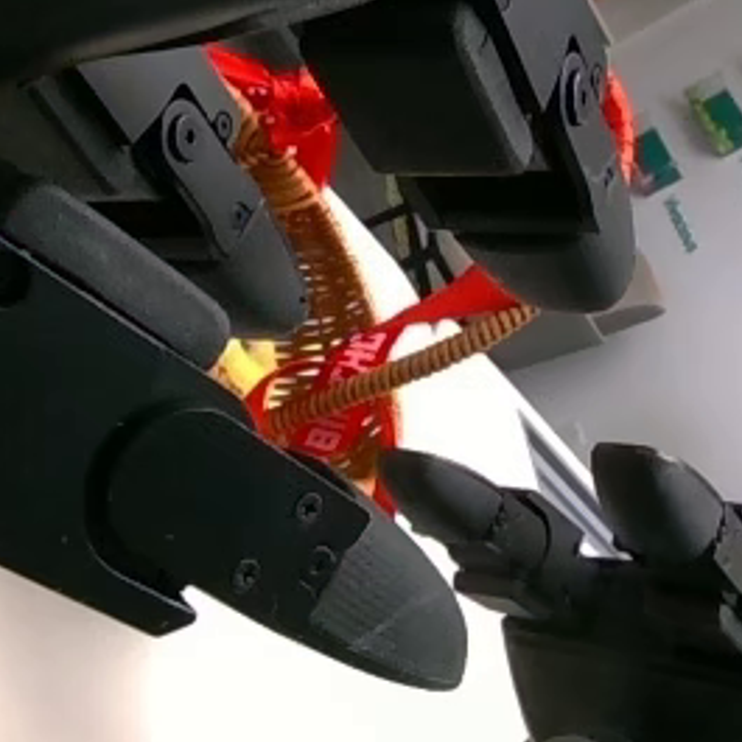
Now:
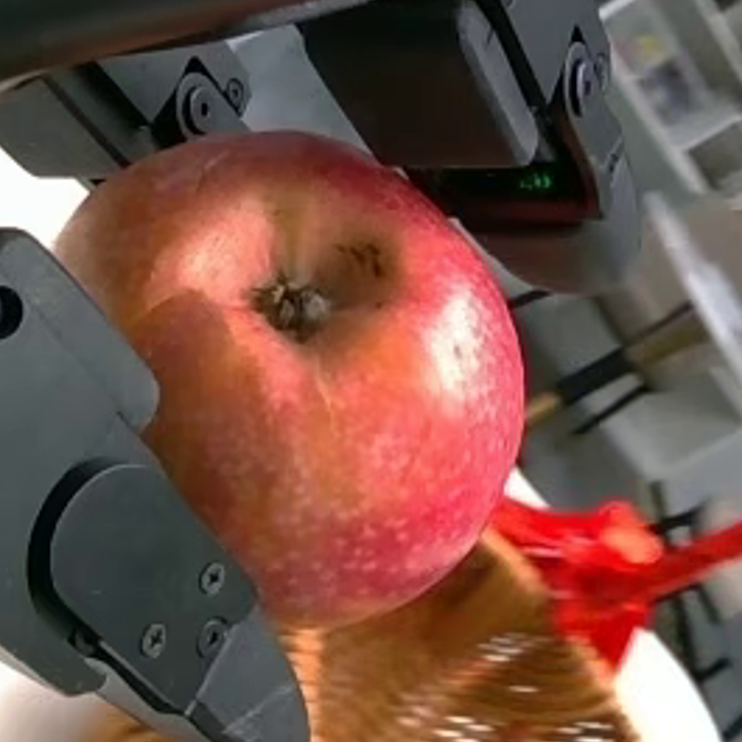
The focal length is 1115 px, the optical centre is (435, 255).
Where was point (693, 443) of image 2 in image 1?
hidden
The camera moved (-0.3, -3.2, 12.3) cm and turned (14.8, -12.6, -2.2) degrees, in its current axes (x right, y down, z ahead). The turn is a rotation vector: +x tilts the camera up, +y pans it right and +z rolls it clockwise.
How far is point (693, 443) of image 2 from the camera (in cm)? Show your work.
Match in image 1: hidden, so can't triangulate
Depth by eye ≈ 370.3 cm
